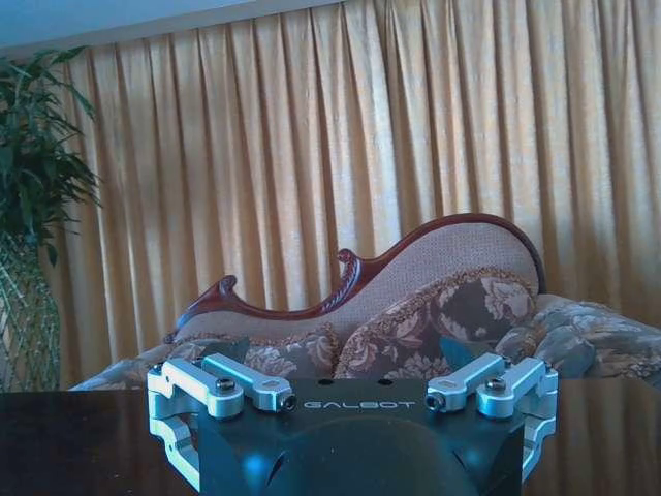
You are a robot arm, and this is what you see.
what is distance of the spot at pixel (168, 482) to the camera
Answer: 39 centimeters
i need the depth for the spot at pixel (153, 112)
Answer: 248 centimeters
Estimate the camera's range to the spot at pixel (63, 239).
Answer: 257 centimeters
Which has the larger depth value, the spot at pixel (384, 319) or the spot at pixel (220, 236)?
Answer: The spot at pixel (220, 236)
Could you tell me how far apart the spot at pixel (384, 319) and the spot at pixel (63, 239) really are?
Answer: 220 centimeters
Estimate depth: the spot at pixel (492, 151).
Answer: 221 centimeters
